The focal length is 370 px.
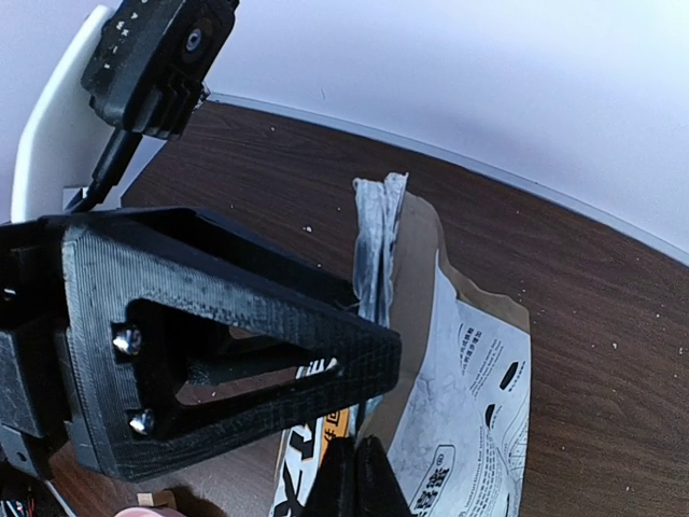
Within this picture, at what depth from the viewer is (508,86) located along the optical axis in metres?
0.377

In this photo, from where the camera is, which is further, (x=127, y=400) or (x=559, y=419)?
(x=559, y=419)

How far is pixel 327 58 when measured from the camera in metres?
0.477

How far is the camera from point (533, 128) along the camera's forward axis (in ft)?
1.328

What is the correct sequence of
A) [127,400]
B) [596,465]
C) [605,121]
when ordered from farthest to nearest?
1. [605,121]
2. [596,465]
3. [127,400]

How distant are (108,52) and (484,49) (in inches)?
15.68

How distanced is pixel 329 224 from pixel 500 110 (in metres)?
0.267

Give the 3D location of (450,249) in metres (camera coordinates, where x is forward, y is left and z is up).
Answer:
(0.435, -0.123, 0.009)

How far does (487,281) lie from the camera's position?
1.344 ft

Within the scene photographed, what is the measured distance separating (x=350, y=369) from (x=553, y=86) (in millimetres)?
412

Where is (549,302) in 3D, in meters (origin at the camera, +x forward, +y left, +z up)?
(0.386, -0.236, -0.054)

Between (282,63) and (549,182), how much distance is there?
0.447 m

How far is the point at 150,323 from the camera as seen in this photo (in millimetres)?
78

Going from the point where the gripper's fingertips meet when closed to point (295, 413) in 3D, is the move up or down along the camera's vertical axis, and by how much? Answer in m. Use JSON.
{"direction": "up", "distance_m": 0.017}

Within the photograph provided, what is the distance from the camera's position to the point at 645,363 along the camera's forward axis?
0.329m

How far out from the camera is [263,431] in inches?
3.12

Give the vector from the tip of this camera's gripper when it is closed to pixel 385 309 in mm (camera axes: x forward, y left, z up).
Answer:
(21, -10, 38)

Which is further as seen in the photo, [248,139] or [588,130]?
[248,139]

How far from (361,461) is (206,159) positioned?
0.585 m

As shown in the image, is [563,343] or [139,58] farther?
[563,343]

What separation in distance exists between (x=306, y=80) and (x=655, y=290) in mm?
600

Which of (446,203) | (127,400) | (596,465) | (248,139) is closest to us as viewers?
(127,400)

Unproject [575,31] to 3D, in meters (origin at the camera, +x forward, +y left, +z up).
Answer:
(0.275, -0.231, 0.230)

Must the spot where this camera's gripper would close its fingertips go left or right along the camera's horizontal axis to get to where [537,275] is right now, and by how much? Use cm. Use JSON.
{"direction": "right", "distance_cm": 22.6}

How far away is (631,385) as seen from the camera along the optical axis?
321mm

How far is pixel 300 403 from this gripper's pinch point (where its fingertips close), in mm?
26

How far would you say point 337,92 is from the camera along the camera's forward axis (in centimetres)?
52.7
